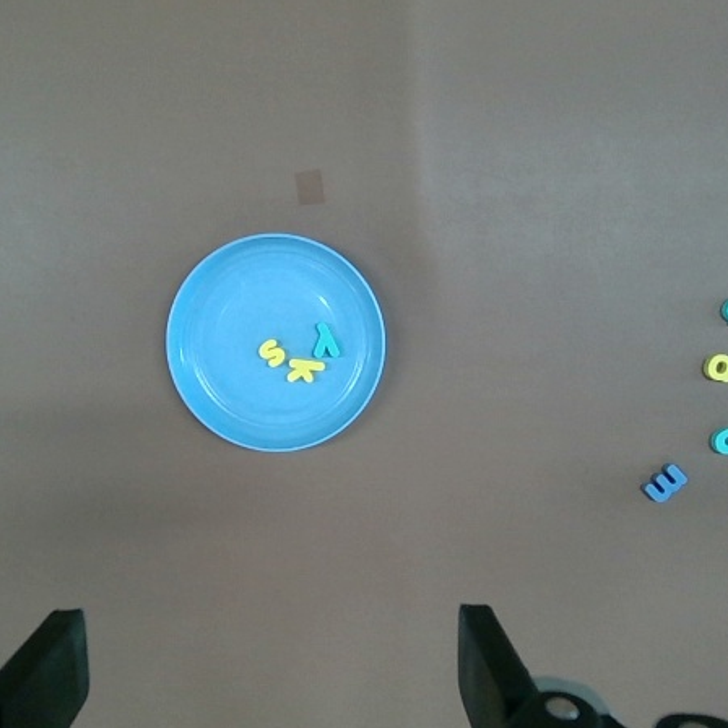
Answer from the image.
Fingertips to the blue plate at (268,285), what's the distance? Reply in plain English.
Answer: My estimate: 0.444 meters.
